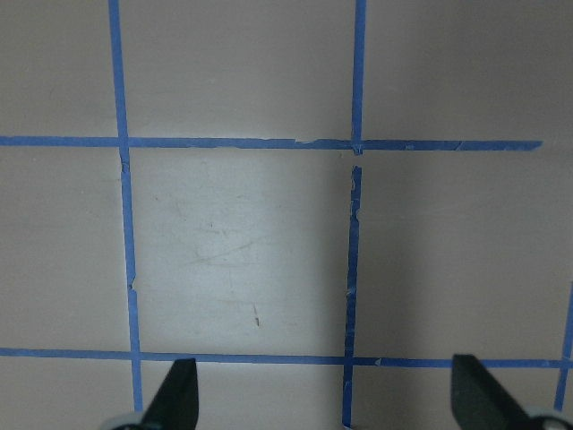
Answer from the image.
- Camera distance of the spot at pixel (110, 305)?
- 46.1 cm
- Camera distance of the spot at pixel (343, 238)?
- 44.1 cm
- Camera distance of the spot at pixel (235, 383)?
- 47.5 cm
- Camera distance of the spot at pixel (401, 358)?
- 46.5 cm
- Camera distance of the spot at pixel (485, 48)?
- 40.2 cm
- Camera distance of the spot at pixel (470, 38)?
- 40.0 cm
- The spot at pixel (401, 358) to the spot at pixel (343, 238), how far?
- 15.4 cm
